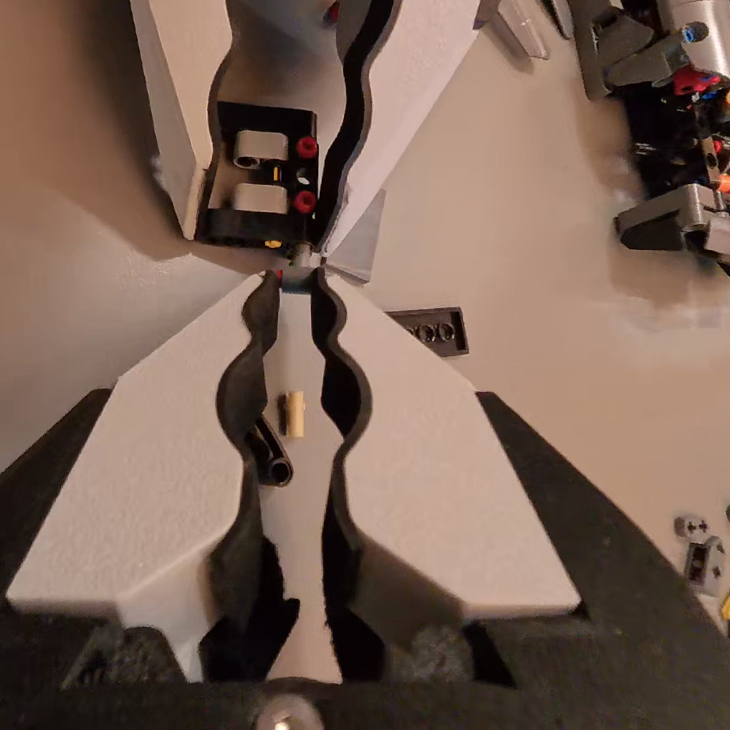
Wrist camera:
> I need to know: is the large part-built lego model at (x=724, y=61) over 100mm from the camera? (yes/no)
yes
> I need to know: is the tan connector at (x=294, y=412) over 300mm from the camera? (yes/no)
no
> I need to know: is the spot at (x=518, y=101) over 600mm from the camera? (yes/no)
no
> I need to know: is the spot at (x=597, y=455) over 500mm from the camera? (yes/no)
no
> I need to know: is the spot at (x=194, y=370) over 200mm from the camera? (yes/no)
no
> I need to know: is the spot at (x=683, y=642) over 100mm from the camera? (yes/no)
no
